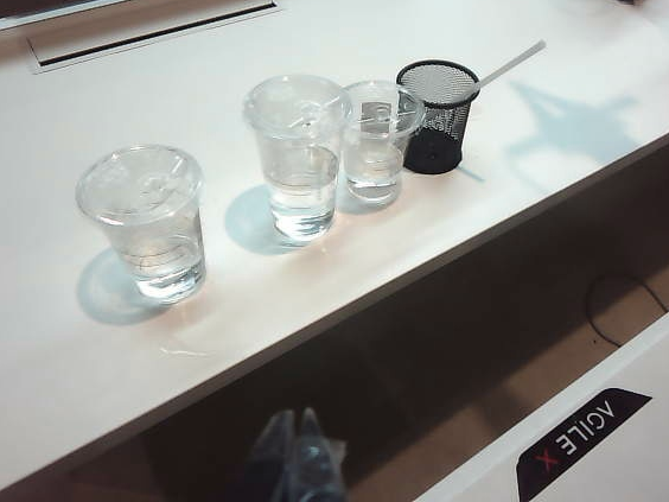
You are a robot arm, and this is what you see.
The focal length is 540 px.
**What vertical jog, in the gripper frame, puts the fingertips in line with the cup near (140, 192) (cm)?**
11.1 centimeters down

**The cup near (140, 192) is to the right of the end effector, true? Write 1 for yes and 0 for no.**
0

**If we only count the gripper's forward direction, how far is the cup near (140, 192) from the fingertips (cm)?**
32.0 centimeters

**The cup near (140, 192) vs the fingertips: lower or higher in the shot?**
higher

